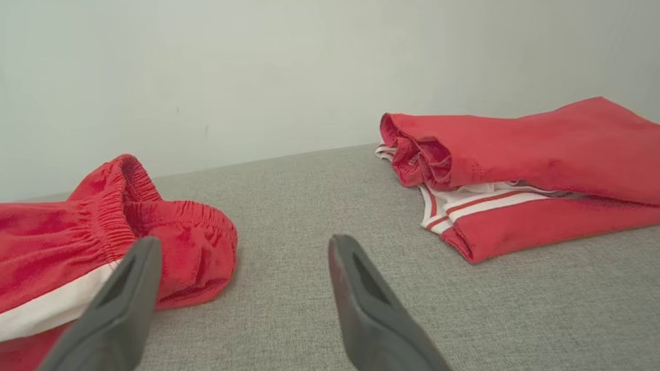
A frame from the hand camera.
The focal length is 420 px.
Ranking the spot at [127, 29] and the spot at [445, 161] by depth, the farther comes out as the spot at [127, 29].
The distance from the camera to the spot at [110, 85] is 57.8 cm.
Relative to the camera, the spot at [497, 248] sits at a depth of 26.9 cm.
Seen from the camera, the spot at [163, 90] lies at a depth of 59.1 cm.
The distance from the camera to the spot at [111, 305] is 7.9 cm.
Along the camera's viewing axis, the spot at [138, 261] is 9.4 cm out.
